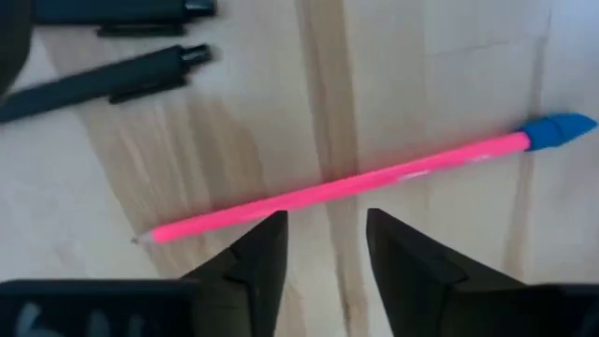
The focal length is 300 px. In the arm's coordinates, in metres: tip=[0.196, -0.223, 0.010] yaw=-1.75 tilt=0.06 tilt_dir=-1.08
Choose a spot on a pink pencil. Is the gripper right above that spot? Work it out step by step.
Pink pencil: pixel (327, 187)
Where the gripper would land: (324, 205)
Error right in the picture ≈ 0.002 m
Error up in the picture ≈ 0.008 m
Picture right, in the arm's axes = (cos(yaw), sin(yaw)) = (cos(-1.75), sin(-1.75)) = (-0.178, -0.984)
Picture up, in the arm's axes = (-sin(yaw), cos(yaw)) = (0.984, -0.178)
Move = error right × picture right + error up × picture up = 0.002 × (-0.178, -0.984) + 0.008 × (0.984, -0.178) = (0.008, -0.003) m
Target = tip + move = (0.196, -0.223) + (0.008, -0.003) = (0.204, -0.226) m
Length of the move = √(0.008² + (-0.003)²) = 0.009 m
Lined up (within 0.02 m)? 0.009 < 0.02, so yes
